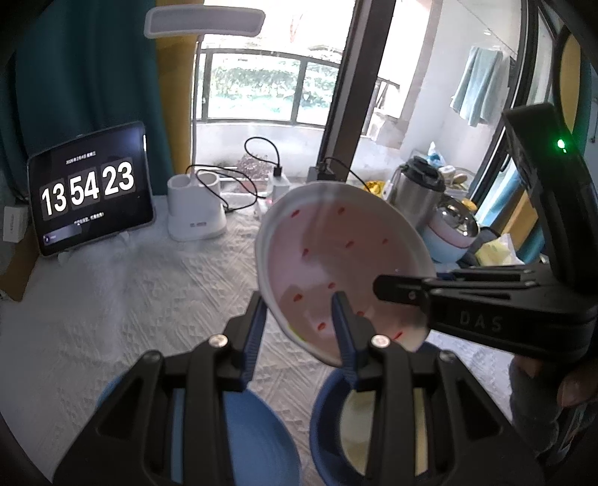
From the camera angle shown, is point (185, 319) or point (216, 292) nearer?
point (185, 319)

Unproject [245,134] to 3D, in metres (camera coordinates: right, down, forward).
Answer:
(-0.399, -0.820, 1.597)

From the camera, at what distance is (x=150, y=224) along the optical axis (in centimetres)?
33.3

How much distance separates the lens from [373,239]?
171 millimetres

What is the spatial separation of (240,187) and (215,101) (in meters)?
1.565

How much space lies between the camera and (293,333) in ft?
0.309

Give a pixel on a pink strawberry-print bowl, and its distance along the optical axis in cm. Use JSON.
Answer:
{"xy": [336, 262], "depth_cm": 17.8}

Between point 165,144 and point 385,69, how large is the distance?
216.4 centimetres

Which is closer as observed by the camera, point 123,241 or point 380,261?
point 380,261

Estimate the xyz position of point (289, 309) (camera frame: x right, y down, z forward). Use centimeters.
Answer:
(-0.6, 4.6, 14.9)

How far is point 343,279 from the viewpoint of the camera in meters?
0.174

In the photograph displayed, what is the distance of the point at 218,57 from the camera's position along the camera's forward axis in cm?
124.0

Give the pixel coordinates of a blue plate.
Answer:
[254,437]

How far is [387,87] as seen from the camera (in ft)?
5.793

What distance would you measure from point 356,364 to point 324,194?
116 mm

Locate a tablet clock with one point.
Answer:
[90, 190]

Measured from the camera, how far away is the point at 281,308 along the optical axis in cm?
14.5

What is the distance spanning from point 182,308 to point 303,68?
1926mm

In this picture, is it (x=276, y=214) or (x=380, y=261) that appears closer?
(x=276, y=214)

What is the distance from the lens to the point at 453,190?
1.401 ft
